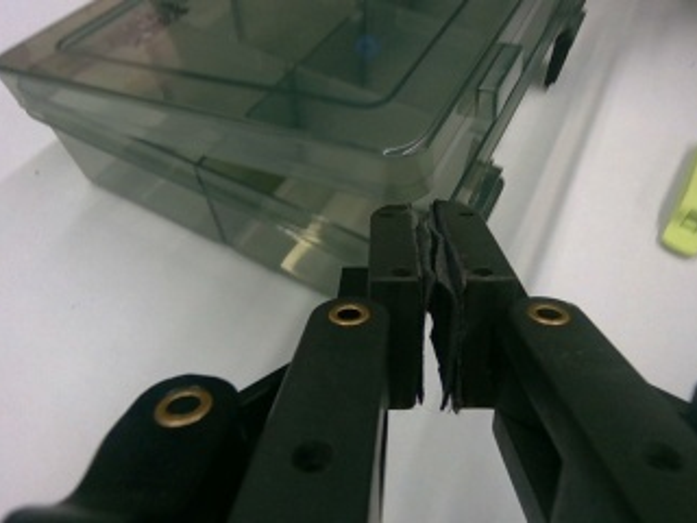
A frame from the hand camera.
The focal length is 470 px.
Estimate the extra distance from the camera to the spot at pixel [77, 75] compared with the spot at pixel [460, 199]. Reply in plain English.
About 2.3 cm further away.
Which is closest to the camera between the spot at pixel [541, 443] and the spot at pixel [29, 123]? Reply in plain English.
Going with the spot at pixel [541, 443].
Find the depth of the spot at pixel [491, 168]. Reply in plain English.
Somewhere near 13.6 cm.
Give me the direct distance from the spot at pixel [29, 123] to the spot at pixel [491, 168]. Reply in plain English.
The distance is about 18.0 cm.
What's the camera depth reading for the spot at pixel [75, 79]? Reply in plain English.
It's 14.2 cm away.
Please tell me the depth of the spot at pixel [214, 114] as seen from the camera. Reply in plain English.
13.0 cm.
Not the pixel distance, the real one: how far is the spot at pixel [541, 443] from the spot at pixel [214, 114]? Reply in plain English.
11.1 cm or so.
Estimate the distance that separates the spot at pixel [77, 75] and the spot at pixel [75, 79]. Reply in plain English.
I get 0.2 cm.
